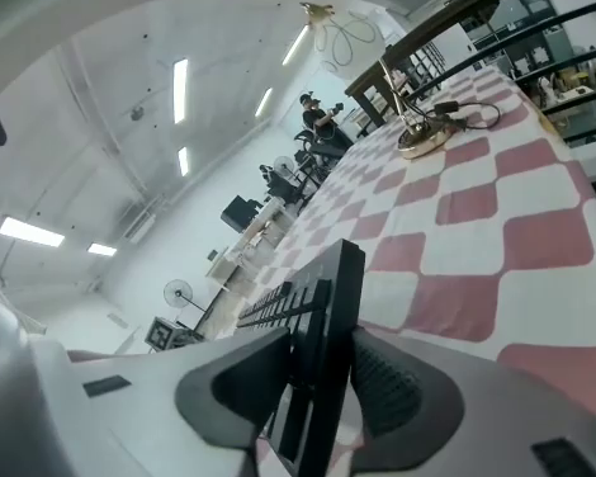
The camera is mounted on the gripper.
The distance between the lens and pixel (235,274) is 5.938 meters.
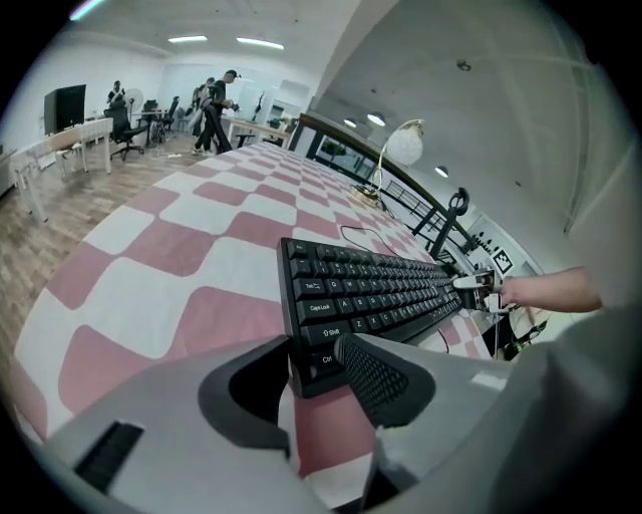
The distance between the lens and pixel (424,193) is 1.199 meters.
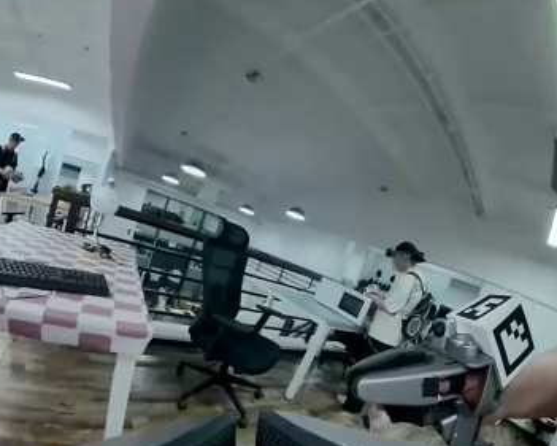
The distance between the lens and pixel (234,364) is 1.186 meters.
